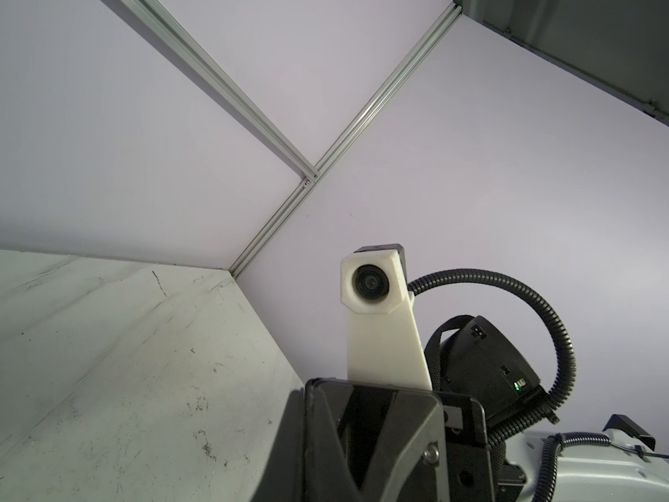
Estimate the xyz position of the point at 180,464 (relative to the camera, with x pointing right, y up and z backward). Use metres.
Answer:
(-0.210, -0.271, -0.369)

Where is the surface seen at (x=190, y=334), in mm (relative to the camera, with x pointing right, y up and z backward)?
(-292, -157, -545)

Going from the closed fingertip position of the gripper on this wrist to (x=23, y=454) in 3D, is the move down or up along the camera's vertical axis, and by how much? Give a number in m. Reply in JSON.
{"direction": "down", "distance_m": 0.142}

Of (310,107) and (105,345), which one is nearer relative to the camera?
(105,345)

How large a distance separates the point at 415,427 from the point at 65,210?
0.57m

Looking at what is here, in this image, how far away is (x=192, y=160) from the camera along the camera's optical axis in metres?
0.53

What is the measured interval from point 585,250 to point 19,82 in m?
1.00

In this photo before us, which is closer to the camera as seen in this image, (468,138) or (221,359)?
(221,359)

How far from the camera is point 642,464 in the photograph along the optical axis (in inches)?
11.34

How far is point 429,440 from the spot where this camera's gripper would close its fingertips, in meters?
0.06

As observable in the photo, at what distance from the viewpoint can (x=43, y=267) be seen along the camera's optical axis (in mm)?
400

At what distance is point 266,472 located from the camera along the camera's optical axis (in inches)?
2.45

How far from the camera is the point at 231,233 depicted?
769 mm

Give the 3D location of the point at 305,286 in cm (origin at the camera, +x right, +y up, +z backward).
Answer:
(-9.0, -9.7, -83.1)

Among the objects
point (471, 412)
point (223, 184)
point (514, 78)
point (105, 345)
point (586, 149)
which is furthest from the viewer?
point (514, 78)

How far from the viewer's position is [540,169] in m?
0.70

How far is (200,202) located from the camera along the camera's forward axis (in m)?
0.61

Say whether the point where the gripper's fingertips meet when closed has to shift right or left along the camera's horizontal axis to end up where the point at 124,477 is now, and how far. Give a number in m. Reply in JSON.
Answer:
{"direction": "left", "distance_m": 0.236}

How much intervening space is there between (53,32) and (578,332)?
3.267 ft

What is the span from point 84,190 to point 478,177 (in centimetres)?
82.1

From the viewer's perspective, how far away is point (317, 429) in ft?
0.25

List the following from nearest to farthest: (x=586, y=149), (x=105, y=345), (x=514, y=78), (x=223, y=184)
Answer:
(x=105, y=345) < (x=223, y=184) < (x=586, y=149) < (x=514, y=78)

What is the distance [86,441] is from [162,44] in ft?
1.59

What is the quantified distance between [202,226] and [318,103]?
0.39 m

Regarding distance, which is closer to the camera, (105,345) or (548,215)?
(105,345)

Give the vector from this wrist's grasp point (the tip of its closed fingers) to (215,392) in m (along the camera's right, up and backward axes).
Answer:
(-0.209, -0.191, -0.404)

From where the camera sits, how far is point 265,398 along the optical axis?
0.59 meters
